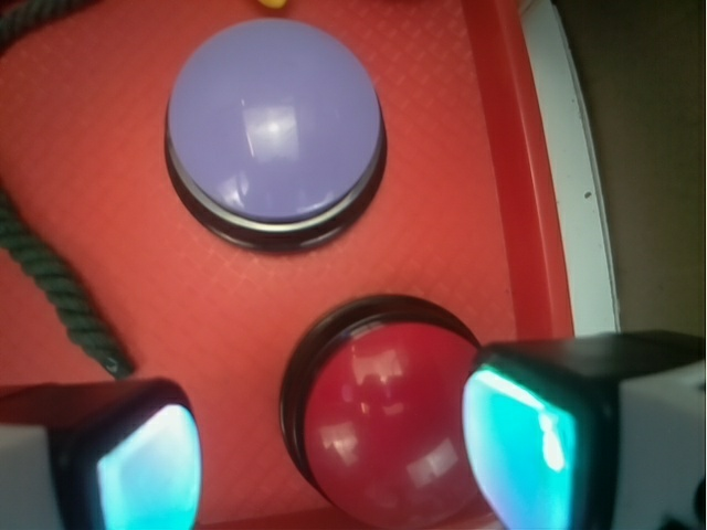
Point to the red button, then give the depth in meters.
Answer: (387, 424), 0.117m
